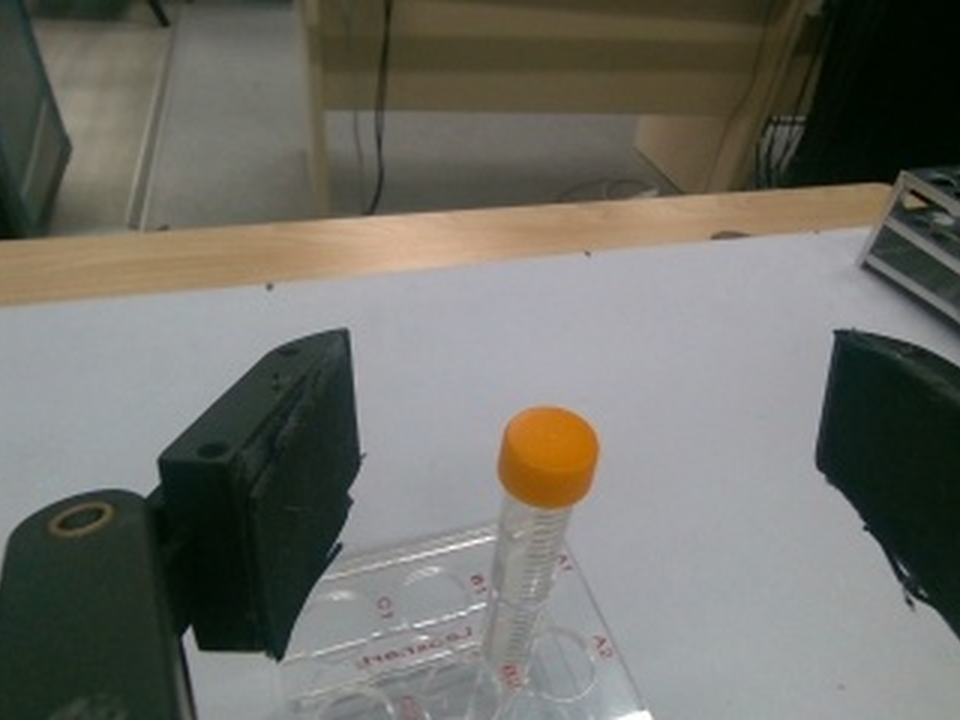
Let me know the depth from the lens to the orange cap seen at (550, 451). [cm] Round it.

14

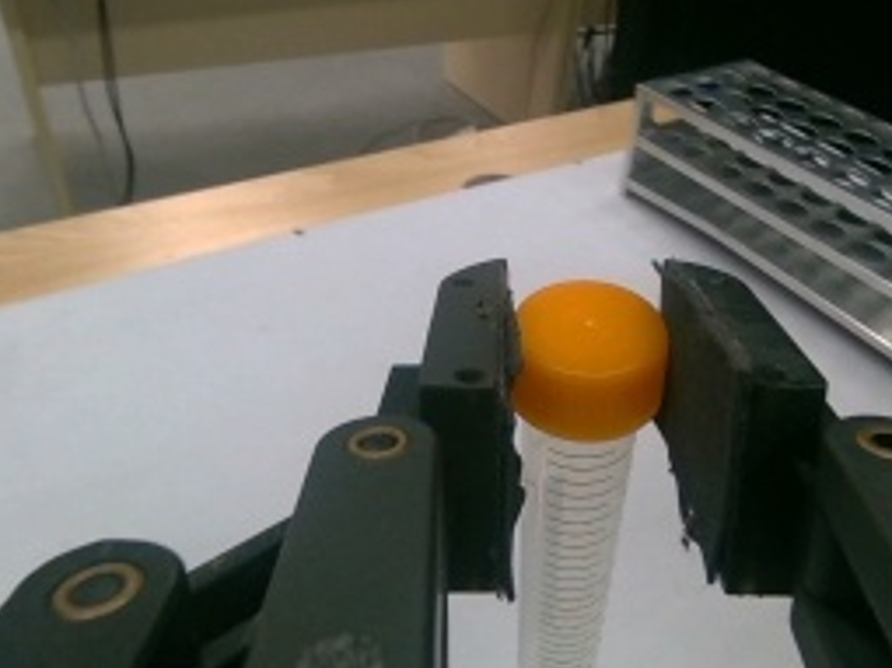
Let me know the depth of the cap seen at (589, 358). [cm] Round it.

9

